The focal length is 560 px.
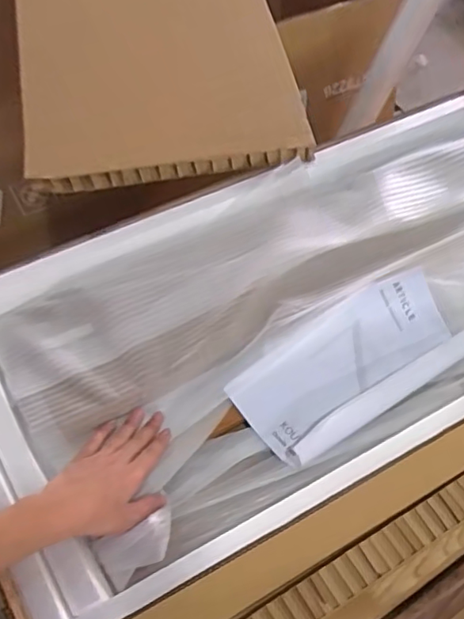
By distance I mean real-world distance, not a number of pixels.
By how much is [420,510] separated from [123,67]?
1.375m

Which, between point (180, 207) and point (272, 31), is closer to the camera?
point (180, 207)

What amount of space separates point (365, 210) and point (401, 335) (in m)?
0.198

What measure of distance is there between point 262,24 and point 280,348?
1.153 metres

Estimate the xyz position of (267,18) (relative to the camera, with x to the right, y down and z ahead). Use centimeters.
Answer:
(11.1, -68.4, 161.4)

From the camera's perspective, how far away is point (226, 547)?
1.748 feet

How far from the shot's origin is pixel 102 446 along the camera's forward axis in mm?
643

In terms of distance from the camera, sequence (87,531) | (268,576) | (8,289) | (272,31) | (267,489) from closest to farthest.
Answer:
(87,531)
(267,489)
(268,576)
(8,289)
(272,31)

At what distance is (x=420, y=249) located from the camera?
77.2cm

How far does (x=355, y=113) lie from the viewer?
1.227 meters

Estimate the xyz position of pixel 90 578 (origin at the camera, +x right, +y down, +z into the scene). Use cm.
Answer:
(-14.2, 27.0, 53.8)

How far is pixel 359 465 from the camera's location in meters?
0.564

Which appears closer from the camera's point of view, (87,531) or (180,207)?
(87,531)

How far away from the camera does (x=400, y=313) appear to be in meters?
0.734

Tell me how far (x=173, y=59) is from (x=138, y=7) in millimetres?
125

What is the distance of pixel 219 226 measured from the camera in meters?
0.845

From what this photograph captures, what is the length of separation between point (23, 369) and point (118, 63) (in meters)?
1.156

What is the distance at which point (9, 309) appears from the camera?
0.799m

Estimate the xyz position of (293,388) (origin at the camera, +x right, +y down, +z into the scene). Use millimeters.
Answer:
(80, 104, 709)

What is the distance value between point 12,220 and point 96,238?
0.359 m

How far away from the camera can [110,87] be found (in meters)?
1.713

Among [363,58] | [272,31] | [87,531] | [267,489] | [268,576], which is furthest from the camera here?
[272,31]
